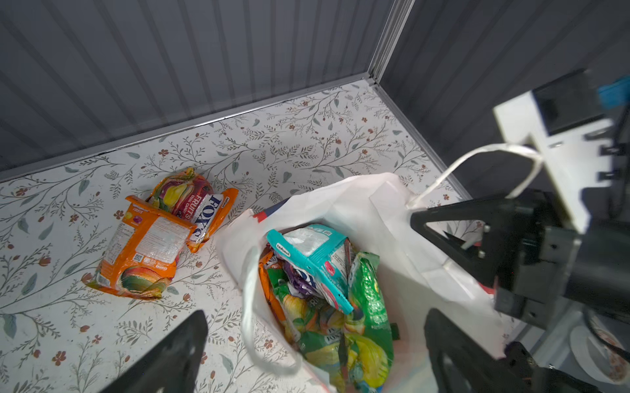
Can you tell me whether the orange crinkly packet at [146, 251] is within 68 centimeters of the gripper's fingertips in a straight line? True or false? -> True.
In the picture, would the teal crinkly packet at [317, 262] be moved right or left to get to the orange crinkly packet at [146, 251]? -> Left.
